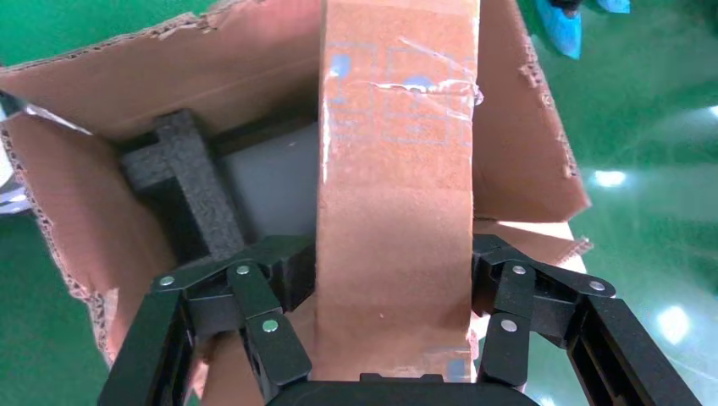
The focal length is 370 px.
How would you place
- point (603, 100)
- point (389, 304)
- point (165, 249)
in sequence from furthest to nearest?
point (603, 100)
point (165, 249)
point (389, 304)

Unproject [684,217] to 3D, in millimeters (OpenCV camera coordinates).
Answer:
(599, 20, 678)

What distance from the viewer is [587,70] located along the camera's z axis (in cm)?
63.3

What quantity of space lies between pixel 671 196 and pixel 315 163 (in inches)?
25.61

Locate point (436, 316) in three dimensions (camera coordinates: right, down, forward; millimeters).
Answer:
(25, 36, 121)

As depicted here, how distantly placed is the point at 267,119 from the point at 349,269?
47.9cm

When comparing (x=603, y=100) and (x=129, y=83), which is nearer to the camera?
(x=129, y=83)

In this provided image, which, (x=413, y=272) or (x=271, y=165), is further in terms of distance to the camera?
(x=271, y=165)

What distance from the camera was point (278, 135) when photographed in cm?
53.7

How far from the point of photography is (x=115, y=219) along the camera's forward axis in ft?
1.150

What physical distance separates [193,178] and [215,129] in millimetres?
126

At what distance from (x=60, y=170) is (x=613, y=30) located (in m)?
0.817

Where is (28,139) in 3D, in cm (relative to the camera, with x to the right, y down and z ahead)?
(-25.3, -5.1, 27.7)

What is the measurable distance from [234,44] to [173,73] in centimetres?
6.4

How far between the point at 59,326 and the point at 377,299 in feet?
1.868

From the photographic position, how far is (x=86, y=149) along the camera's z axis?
35.4 cm

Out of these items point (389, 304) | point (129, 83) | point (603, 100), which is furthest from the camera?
point (603, 100)

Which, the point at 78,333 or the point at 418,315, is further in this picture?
the point at 78,333

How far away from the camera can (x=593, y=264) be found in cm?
64.7

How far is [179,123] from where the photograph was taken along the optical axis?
41.1cm

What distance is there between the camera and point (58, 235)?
0.853 ft

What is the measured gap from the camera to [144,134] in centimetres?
43.0

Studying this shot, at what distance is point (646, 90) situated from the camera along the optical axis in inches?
25.88
